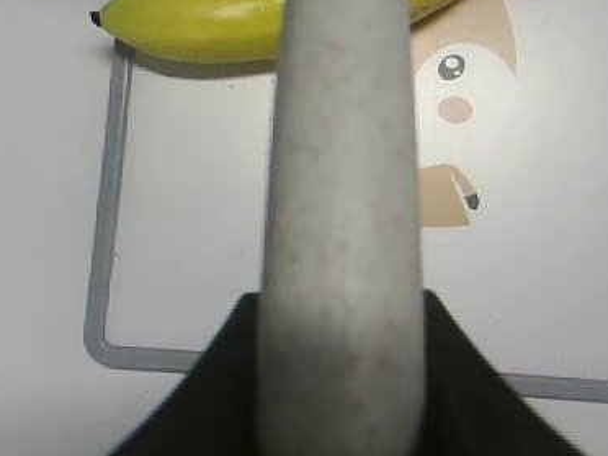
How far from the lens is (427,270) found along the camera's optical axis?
1.023ft

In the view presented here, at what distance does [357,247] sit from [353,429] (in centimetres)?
1.9

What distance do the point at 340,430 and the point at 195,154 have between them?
9.45 inches

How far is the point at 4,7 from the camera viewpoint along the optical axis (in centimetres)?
32.3

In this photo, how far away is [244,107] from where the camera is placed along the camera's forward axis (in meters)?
0.314

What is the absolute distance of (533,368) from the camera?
0.310 m

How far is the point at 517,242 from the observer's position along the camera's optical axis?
311mm

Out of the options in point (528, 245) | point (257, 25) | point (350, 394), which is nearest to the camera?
point (350, 394)

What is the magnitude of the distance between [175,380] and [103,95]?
0.115 metres

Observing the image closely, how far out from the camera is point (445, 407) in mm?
86

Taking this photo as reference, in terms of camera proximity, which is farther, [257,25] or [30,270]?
[30,270]

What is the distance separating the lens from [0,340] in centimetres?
32.2

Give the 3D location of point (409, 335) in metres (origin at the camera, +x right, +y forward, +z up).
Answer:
(0.012, 0.092, -0.012)

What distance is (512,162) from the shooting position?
1.021ft

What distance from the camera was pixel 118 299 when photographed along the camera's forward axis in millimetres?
316

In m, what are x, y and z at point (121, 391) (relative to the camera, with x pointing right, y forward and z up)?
(-0.070, 0.320, -0.063)

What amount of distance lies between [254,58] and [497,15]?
0.098m

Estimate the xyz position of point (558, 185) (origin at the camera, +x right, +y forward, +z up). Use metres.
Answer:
(0.100, 0.311, 0.017)

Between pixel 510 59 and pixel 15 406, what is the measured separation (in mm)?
235

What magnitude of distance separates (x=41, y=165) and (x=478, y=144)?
6.77 inches

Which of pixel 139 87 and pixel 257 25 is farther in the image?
pixel 139 87

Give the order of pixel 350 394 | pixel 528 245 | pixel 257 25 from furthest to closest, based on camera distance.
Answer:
pixel 528 245, pixel 257 25, pixel 350 394

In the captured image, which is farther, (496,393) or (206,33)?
(206,33)
